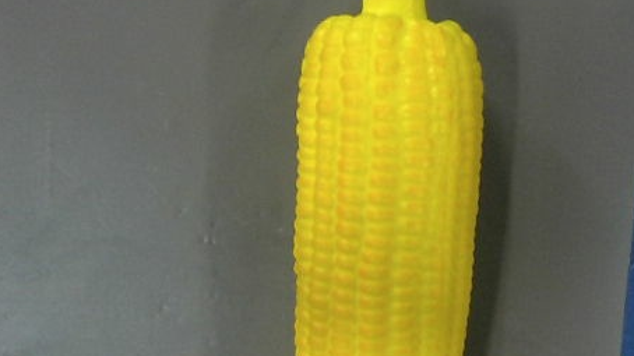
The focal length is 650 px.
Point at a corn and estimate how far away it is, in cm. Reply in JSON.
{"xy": [391, 83], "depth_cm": 16.0}
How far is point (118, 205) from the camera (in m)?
0.200
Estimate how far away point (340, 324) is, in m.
0.168
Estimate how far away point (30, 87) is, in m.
0.194
